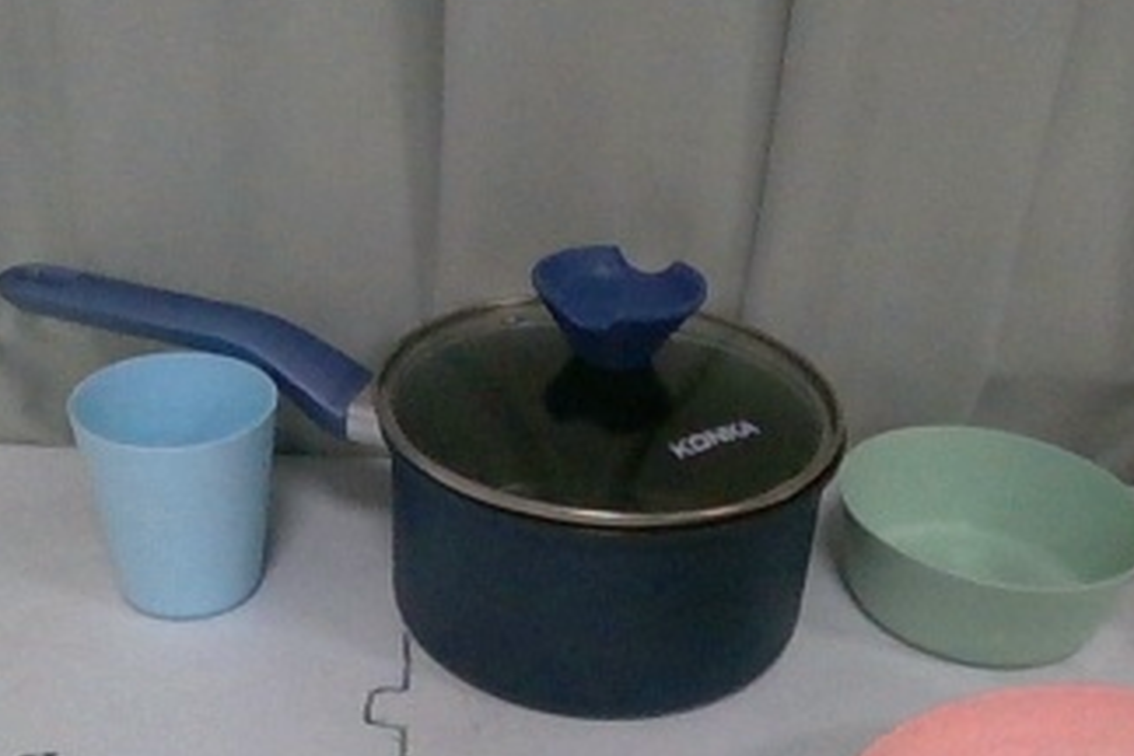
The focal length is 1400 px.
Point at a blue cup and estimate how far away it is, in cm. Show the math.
Location: (176, 411)
Opposite edges: (171, 355), (171, 617)
Span in the image = 617 − 355 = 262 px
Real span ≈ 10.2 cm
Depth = focal length × real span / span in the image = 1400 × 10.2 / 262 = 54.5 cm
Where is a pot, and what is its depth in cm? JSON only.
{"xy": [603, 603], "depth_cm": 46.4}
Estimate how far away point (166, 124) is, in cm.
53.7
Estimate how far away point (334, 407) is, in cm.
53.7
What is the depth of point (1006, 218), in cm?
55.1
